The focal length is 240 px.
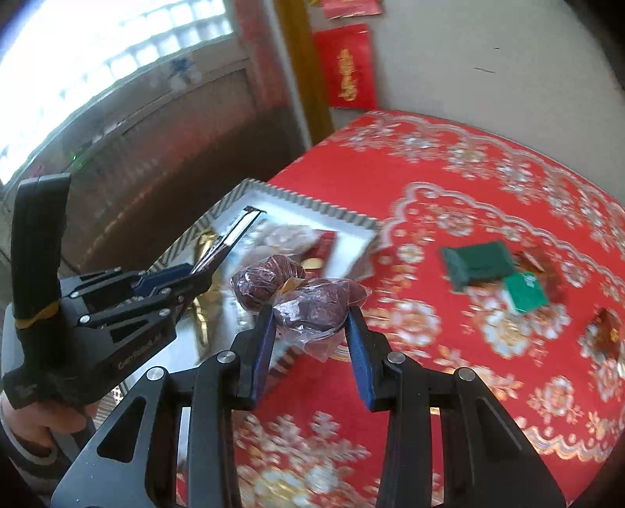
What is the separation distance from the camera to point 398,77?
1.509 feet

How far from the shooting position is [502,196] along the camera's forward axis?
0.274 meters

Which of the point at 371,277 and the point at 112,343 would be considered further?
the point at 371,277

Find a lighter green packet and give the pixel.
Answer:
[525, 293]

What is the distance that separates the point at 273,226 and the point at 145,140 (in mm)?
357

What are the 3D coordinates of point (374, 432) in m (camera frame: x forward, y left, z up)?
(0.152, -0.053, -0.144)

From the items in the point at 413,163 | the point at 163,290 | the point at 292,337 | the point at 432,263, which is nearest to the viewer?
the point at 292,337

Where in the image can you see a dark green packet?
(475,264)

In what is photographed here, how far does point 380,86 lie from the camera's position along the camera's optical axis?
511 millimetres

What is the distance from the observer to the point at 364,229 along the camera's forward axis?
0.854ft

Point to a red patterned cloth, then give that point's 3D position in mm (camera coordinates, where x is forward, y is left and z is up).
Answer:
(488, 351), at (165, -167, -89)

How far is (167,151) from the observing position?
0.420 m

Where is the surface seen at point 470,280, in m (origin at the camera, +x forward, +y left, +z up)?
(0.206, -0.164, -0.026)

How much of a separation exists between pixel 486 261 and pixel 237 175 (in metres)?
0.586

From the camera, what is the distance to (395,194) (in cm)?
31.8

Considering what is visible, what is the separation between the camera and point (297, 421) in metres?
0.170

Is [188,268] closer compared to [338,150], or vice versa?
[188,268]

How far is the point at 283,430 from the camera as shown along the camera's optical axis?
0.548ft

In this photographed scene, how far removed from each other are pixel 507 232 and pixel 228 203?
39.9cm

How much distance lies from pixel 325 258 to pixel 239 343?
185 millimetres
